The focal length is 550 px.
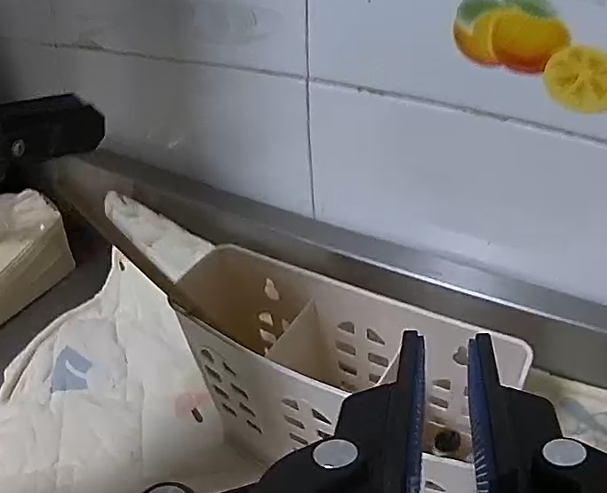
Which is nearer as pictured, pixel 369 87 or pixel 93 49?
pixel 369 87

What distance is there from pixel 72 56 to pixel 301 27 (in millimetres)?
296

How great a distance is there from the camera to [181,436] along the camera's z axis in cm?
39.2

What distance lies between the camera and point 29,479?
0.360 meters

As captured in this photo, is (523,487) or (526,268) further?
(526,268)

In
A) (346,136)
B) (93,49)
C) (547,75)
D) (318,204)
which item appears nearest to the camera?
(547,75)

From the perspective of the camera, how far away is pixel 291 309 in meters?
0.338

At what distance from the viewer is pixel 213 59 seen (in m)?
0.390

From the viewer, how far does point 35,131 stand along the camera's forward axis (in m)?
0.176

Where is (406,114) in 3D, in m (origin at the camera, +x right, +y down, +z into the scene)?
(0.061, -0.080, 0.322)

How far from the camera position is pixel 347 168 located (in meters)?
0.371

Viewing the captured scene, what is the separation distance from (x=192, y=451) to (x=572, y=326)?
10.99 inches

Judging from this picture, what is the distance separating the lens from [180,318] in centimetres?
30.6

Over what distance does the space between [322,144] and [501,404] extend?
0.990 ft

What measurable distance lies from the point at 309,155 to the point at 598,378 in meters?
0.250

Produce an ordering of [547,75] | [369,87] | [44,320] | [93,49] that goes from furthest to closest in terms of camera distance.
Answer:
[44,320]
[93,49]
[369,87]
[547,75]

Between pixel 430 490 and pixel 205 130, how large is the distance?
315 millimetres

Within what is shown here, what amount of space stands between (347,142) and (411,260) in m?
0.091

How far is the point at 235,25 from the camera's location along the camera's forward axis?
361 millimetres

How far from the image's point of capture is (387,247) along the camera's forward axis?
379mm

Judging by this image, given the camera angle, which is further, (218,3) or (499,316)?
(218,3)

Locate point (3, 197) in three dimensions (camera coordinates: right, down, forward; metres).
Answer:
(-0.347, -0.047, 0.554)

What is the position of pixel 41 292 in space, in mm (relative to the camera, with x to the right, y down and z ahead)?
(-289, 52, 546)
